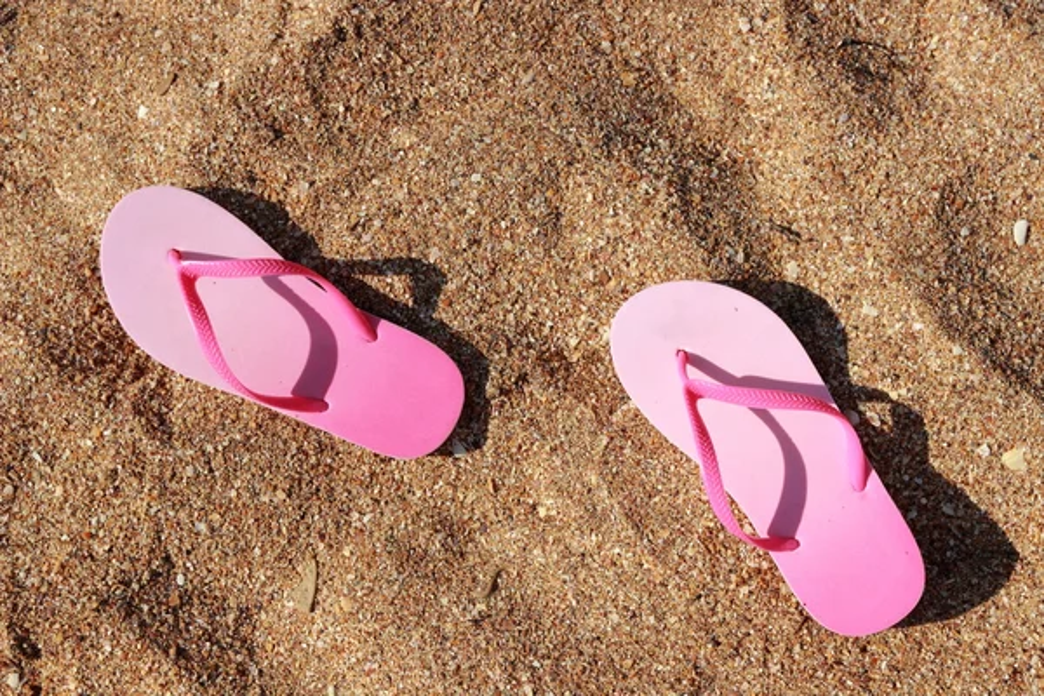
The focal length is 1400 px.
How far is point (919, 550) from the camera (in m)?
0.870
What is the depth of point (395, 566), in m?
0.878
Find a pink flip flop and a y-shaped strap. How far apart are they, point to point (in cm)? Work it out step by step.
Pink flip flop: pixel (268, 326), depth ≈ 89.8 cm
Y-shaped strap: pixel (253, 272), depth ≈ 85.1 cm
Offset across the image ≈ 3.2 cm
Depth offset = 89.8 - 85.1 = 4.7 cm
Straight-line distance = √(offset across the image² + depth offset²) = √(3.2² + 4.7²) = 5.7 cm
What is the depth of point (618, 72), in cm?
89.2
